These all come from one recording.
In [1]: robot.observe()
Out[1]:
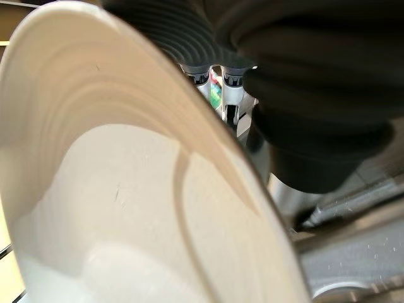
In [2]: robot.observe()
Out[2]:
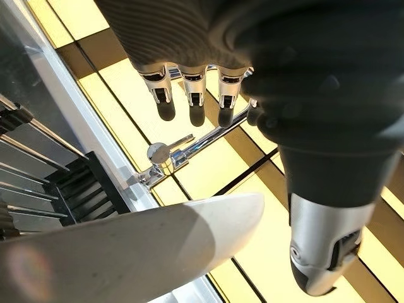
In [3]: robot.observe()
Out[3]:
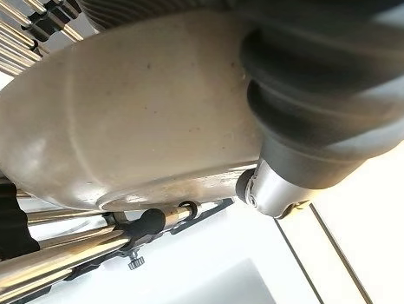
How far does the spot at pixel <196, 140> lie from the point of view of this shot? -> Around 7.8 cm.
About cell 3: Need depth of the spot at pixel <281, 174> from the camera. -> Around 8.2 cm.
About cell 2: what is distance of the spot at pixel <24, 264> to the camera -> Around 6.7 cm.
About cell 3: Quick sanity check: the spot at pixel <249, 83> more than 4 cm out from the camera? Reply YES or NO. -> YES.
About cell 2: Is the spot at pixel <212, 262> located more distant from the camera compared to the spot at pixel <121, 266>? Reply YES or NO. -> YES.
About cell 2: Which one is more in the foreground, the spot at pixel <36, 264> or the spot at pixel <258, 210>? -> The spot at pixel <36, 264>.
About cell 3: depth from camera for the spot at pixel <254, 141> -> Around 8.1 cm.
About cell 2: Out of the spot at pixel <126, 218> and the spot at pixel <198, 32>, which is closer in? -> The spot at pixel <198, 32>.
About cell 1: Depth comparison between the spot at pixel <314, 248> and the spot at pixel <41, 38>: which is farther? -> The spot at pixel <41, 38>.
